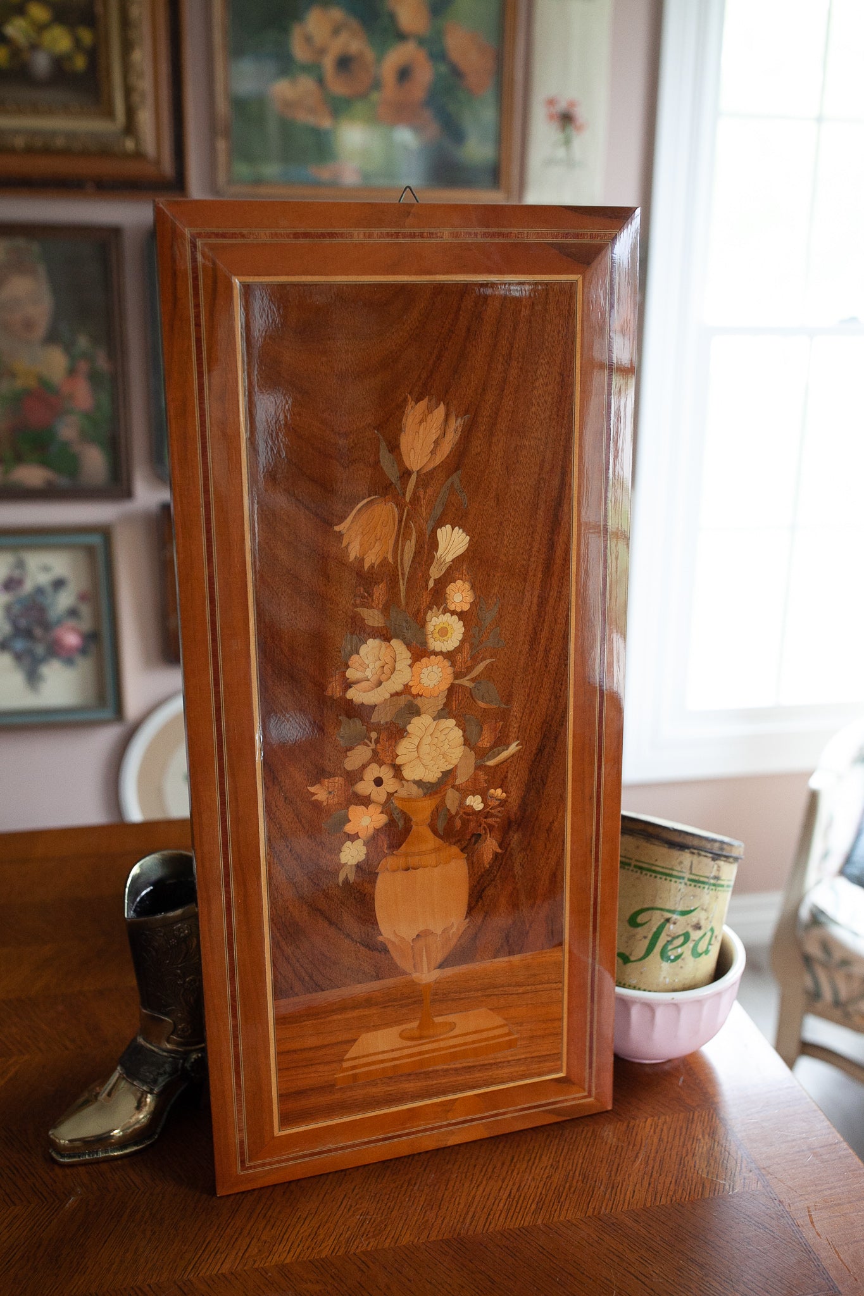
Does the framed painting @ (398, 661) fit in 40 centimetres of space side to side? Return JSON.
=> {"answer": true}
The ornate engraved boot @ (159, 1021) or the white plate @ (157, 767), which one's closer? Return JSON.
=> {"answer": "ornate engraved boot"}
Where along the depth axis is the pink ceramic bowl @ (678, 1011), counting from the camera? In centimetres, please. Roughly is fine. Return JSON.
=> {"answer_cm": 82}
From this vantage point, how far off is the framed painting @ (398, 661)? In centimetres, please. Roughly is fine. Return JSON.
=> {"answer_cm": 73}
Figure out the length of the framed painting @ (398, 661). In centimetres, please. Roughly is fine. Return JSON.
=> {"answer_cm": 52}
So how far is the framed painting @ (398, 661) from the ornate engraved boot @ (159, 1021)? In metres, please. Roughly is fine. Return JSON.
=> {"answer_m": 0.26}
